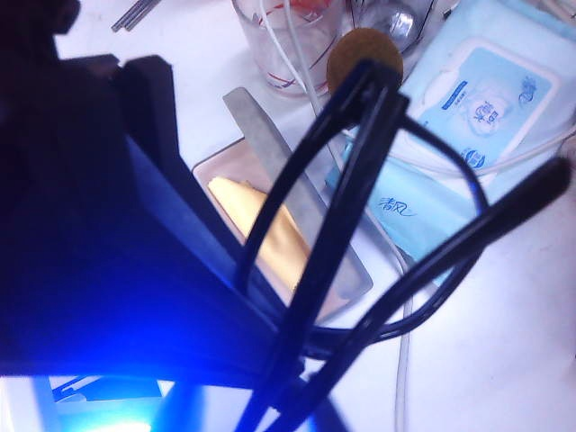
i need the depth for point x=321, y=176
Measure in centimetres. 33.9cm
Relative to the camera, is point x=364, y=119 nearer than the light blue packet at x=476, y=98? Yes
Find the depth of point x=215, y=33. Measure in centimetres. 39.9cm
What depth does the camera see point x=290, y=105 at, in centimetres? 36.3cm
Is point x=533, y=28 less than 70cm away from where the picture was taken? Yes
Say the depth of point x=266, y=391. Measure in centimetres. 9.1cm
